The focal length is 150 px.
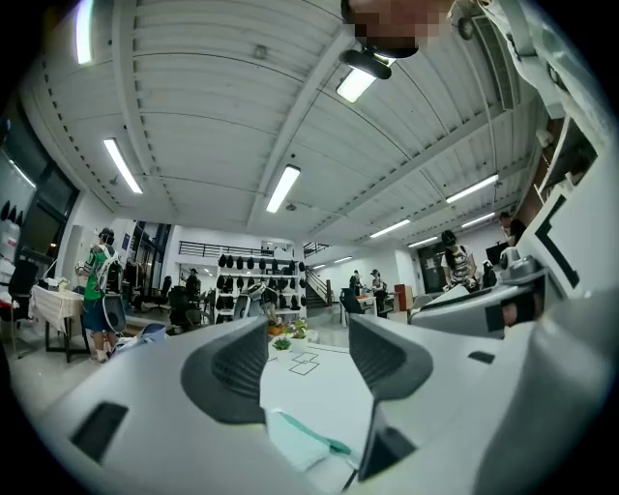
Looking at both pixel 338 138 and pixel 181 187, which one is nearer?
pixel 338 138

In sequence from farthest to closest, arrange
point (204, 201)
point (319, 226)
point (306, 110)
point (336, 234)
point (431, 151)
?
1. point (336, 234)
2. point (319, 226)
3. point (204, 201)
4. point (431, 151)
5. point (306, 110)

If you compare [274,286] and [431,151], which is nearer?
[431,151]

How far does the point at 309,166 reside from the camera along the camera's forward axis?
2.12 metres

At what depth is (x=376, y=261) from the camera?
16.449 ft

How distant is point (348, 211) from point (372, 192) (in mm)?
718

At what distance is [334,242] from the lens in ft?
15.89

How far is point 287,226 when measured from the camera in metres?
4.15

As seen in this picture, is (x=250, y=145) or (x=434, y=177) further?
(x=434, y=177)

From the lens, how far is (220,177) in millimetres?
2087

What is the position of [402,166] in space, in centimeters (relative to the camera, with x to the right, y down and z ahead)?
(155.5, -134.0, 203.2)

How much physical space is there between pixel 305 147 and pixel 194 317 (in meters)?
3.46

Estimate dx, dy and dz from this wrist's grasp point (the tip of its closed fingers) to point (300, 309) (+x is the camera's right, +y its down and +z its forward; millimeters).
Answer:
(-255, 1529, 3324)

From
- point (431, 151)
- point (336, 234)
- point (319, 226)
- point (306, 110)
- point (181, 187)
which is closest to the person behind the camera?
point (306, 110)

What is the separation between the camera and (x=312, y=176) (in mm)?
2332

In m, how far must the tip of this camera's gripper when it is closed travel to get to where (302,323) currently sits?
0.58

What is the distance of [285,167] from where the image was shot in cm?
169.3

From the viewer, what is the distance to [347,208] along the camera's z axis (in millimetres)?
3195

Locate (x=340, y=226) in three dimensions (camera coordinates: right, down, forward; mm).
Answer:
(903, -577, 4220)

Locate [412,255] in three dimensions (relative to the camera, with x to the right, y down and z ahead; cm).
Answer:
(394.0, 36.8, 494.9)

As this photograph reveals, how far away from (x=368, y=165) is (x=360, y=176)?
0.26m

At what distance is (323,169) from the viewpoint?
2196mm

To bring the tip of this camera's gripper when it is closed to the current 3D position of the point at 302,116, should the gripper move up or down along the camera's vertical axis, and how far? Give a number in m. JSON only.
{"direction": "up", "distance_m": 1.544}

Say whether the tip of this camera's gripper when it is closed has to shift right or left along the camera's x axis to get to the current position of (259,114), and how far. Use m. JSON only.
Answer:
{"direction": "left", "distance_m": 0.577}

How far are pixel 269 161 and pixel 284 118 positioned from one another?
592mm

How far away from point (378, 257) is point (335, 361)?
5129 millimetres

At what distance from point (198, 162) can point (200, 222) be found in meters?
1.77
